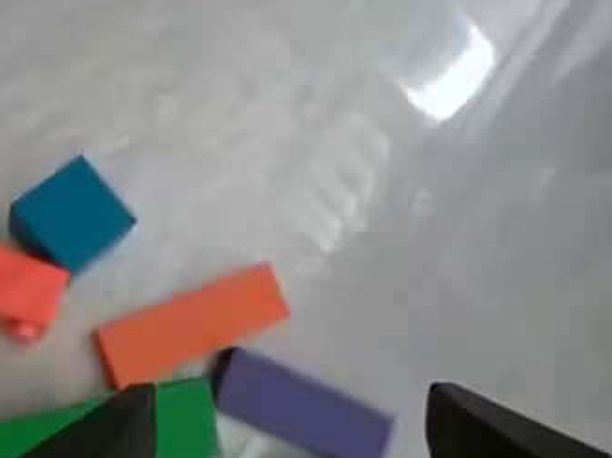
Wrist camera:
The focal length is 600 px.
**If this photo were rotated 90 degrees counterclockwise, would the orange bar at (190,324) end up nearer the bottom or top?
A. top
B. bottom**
B

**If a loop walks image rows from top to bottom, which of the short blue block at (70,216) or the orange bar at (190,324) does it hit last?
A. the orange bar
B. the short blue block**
A

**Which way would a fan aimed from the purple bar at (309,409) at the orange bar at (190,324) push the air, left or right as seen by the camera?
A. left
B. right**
A

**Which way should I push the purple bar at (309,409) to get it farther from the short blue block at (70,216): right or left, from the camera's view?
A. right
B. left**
A

